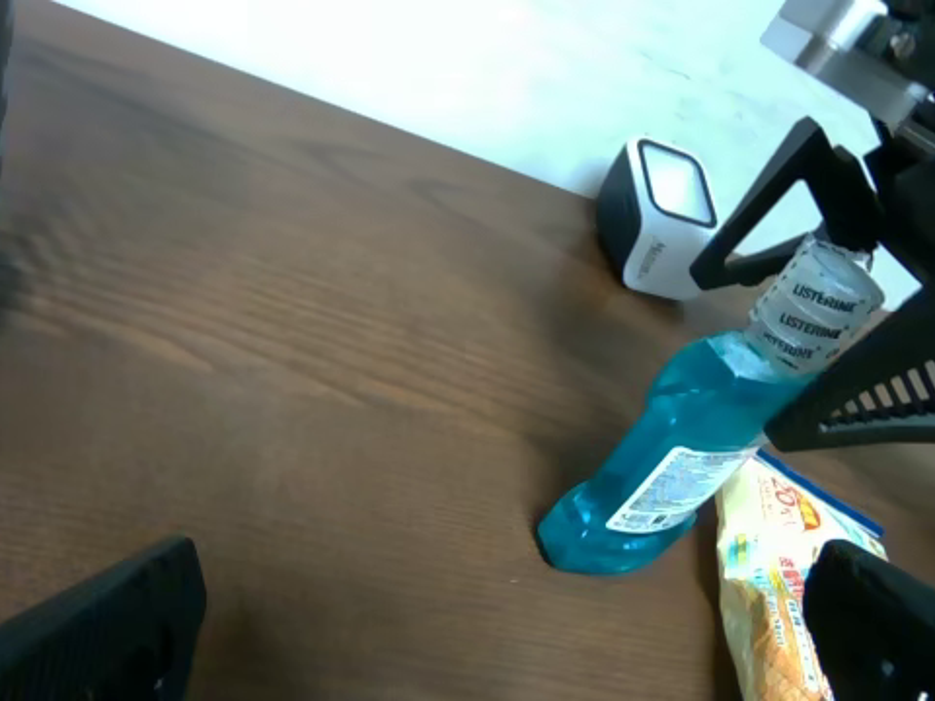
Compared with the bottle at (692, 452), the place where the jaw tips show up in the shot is lower.
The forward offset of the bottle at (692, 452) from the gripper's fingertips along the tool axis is 12.2 centimetres.
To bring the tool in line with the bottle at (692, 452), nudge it right.
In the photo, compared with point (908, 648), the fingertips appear higher.
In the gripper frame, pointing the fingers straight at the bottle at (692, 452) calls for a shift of 7.1 centimetres right and 6.3 centimetres down.
